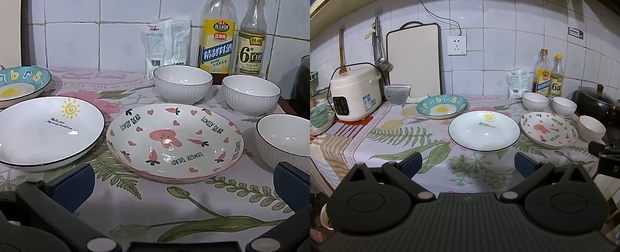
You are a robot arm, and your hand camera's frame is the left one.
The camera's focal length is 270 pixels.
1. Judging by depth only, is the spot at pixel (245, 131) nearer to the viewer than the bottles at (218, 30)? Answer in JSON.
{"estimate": true}
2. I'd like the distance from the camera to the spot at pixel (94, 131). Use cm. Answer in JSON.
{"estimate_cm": 42.1}
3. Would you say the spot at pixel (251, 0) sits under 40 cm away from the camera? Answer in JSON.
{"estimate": false}
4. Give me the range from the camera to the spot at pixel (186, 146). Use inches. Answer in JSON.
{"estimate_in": 16.6}
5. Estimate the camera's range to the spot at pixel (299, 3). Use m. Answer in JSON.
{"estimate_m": 0.602}
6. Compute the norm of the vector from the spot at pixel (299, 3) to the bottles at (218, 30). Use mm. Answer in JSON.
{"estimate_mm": 250}
